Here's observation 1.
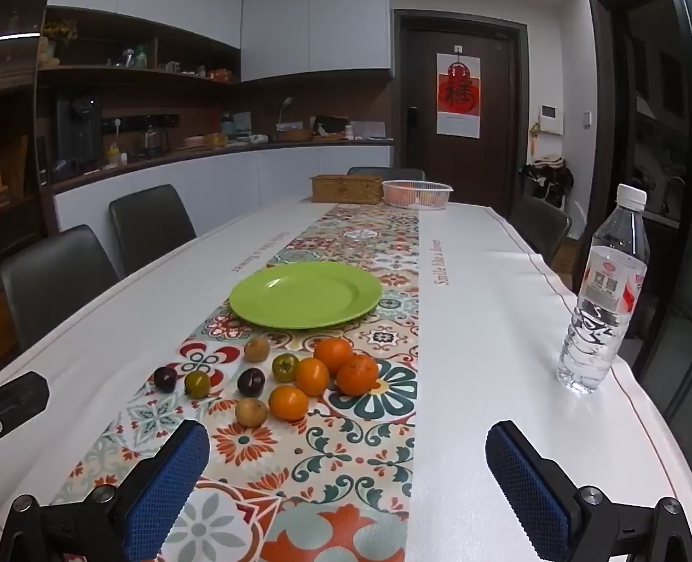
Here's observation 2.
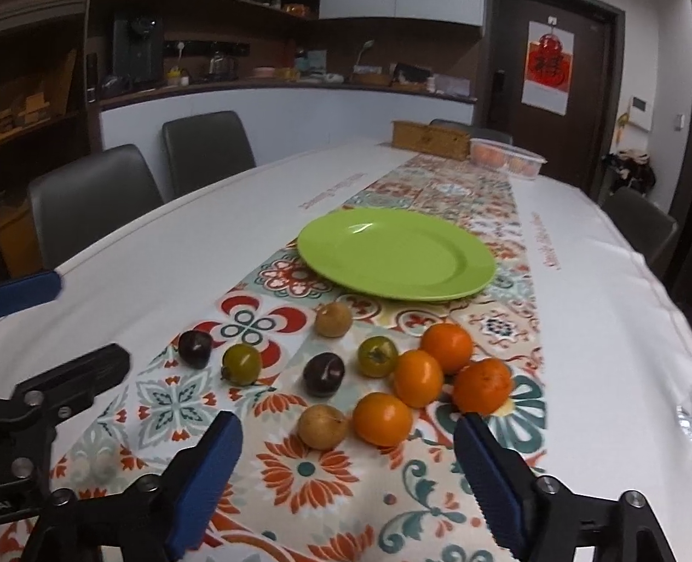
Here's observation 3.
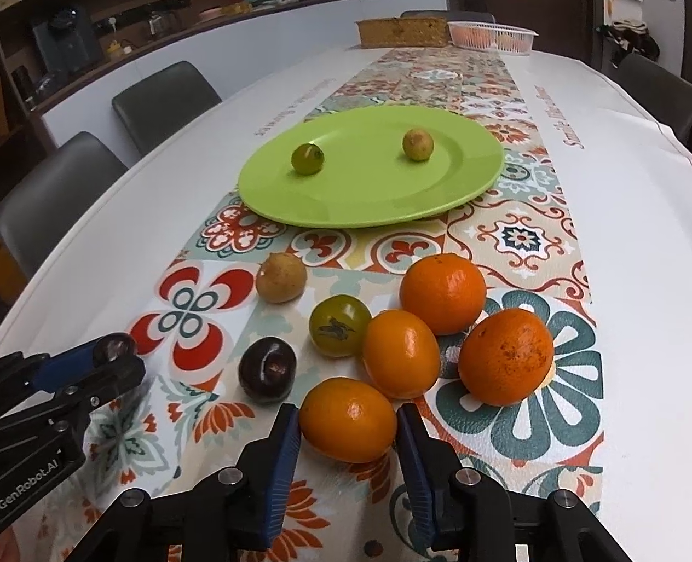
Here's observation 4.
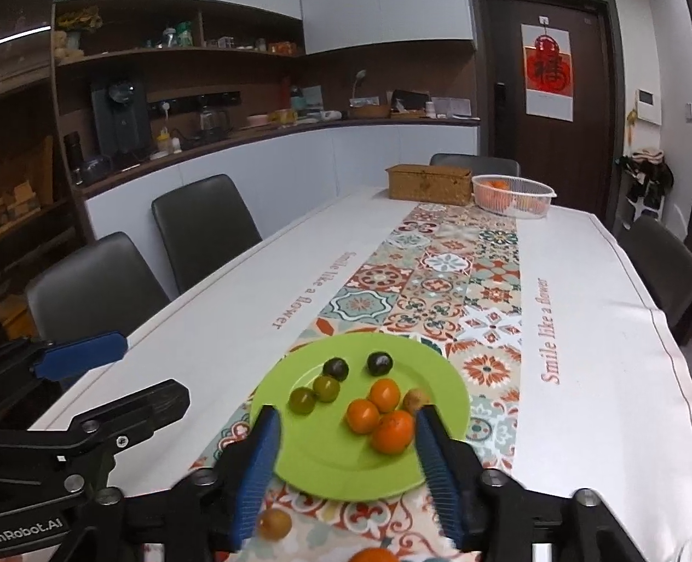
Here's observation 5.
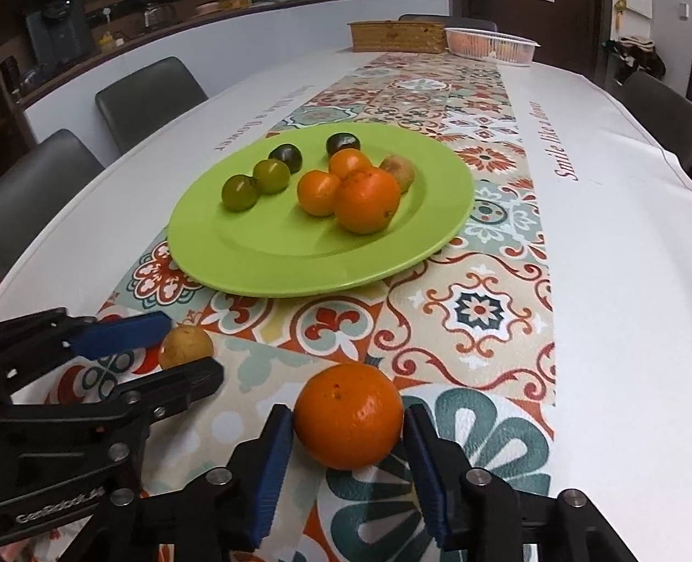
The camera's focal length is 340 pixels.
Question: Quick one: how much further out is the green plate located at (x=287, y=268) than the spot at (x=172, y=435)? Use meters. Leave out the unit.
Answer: 0.045

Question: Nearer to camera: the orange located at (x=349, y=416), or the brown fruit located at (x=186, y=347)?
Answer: orange

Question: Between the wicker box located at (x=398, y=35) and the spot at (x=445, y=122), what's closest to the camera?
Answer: spot at (x=445, y=122)

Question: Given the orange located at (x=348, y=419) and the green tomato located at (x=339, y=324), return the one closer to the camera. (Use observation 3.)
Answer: orange

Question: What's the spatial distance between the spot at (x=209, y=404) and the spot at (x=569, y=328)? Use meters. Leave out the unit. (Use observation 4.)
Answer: 0.497

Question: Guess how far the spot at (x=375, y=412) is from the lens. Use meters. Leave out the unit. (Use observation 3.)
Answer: 0.104

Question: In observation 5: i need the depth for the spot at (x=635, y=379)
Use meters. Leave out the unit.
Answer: 0.123

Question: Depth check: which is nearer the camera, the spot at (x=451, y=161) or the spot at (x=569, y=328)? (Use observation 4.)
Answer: spot at (x=569, y=328)

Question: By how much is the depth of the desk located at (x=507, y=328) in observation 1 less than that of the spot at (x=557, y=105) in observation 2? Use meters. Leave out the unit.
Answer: 1.383

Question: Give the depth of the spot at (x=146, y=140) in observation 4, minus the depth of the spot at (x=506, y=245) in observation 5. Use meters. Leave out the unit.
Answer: 1.038

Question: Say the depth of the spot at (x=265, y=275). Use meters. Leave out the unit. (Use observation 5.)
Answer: 0.174

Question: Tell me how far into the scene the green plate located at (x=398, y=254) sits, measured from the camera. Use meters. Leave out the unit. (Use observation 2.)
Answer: 0.380

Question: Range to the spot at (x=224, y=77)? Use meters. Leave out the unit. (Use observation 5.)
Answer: 1.210

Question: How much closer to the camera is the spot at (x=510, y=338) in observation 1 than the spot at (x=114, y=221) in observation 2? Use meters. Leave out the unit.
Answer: 0.332

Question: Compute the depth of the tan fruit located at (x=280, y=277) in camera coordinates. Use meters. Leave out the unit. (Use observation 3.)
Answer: 0.175

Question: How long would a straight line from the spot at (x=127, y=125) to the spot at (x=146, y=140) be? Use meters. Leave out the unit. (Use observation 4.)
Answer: 0.129

